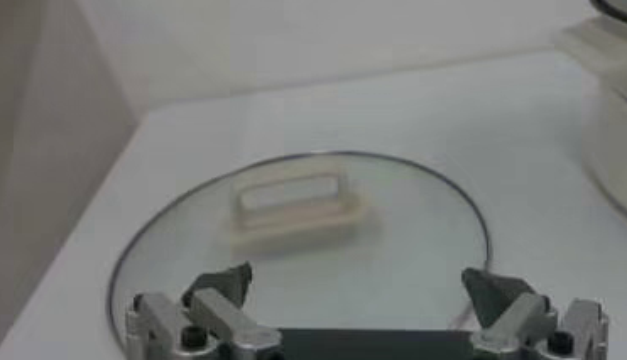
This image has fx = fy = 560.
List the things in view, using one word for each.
lid, handle, table, wall, gripper, appliance

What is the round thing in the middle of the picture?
A glass lid

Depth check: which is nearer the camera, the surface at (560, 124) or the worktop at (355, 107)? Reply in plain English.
Between the surface at (560, 124) and the worktop at (355, 107), the lens is nearest to the surface at (560, 124).

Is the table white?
Yes, it's white.

